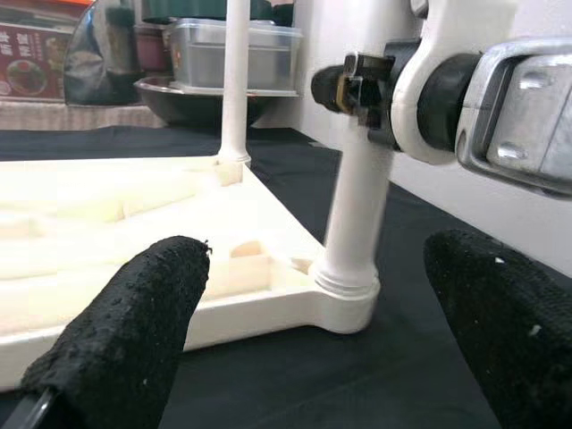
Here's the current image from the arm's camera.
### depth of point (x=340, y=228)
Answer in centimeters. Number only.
24.9

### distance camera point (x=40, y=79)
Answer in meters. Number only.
0.831

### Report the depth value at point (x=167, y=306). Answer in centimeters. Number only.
7.3

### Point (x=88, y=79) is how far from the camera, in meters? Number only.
0.856

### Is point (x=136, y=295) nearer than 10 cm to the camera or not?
Yep

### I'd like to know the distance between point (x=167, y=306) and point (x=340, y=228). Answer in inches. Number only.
7.3

